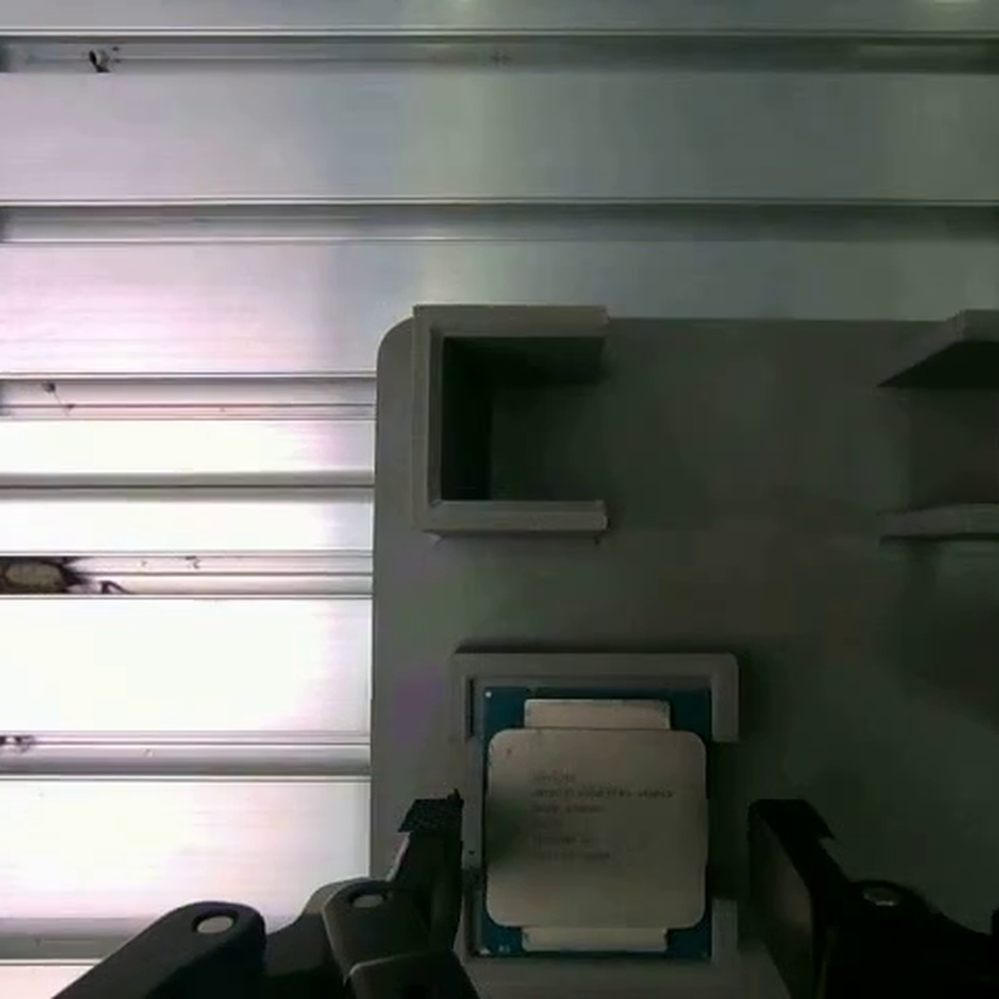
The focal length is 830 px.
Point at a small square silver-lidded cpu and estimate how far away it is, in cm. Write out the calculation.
Position in the image: (594, 810)
Edge pixels: (485, 833), (706, 833)
Size in pixels = 706 - 485 = 221 px
True size ~ 4.3 cm
Distance from the camera = focal length * true size / size in pixels = 830 * 4.3 / 221 = 16.1 cm
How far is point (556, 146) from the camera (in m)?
0.19
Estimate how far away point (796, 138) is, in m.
0.19
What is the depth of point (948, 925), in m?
0.10
